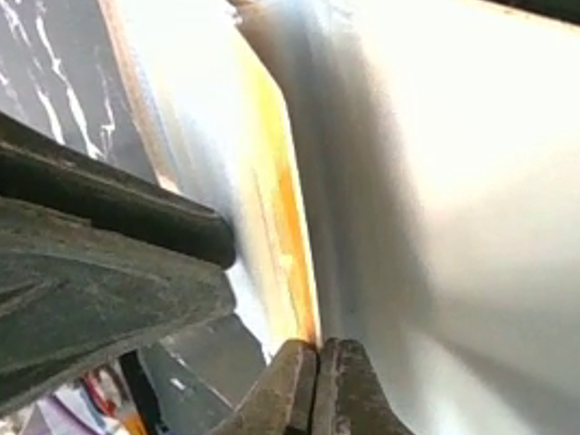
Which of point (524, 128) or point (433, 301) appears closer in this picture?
point (524, 128)

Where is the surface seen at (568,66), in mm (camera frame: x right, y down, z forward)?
(32, -17, 106)

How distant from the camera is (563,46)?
0.106 m

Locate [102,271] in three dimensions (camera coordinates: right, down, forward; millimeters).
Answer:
(-35, 10, 181)

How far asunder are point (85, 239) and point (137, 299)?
0.056 feet

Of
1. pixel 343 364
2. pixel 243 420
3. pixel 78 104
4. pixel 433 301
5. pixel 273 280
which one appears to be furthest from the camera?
pixel 78 104

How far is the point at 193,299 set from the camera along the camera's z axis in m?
0.188

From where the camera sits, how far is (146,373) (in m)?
0.402

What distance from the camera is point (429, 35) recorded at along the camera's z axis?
0.127m

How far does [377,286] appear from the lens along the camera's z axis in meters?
0.169

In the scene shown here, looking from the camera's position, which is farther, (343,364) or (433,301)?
(433,301)

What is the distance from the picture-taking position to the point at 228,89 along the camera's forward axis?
6.94 inches

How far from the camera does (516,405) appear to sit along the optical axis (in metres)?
0.144

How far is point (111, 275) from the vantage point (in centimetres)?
18.2

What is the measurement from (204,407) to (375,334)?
17.8cm

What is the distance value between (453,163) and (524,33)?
0.027 m

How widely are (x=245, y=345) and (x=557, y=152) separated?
0.542 feet

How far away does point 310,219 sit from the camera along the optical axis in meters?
0.171

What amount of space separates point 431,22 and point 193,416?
10.40 inches

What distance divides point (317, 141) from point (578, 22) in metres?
0.064

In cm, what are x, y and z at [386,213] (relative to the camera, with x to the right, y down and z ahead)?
(1.6, -0.1, 15.6)

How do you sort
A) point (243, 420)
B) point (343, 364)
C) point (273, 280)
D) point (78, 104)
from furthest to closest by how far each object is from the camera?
point (78, 104), point (273, 280), point (343, 364), point (243, 420)
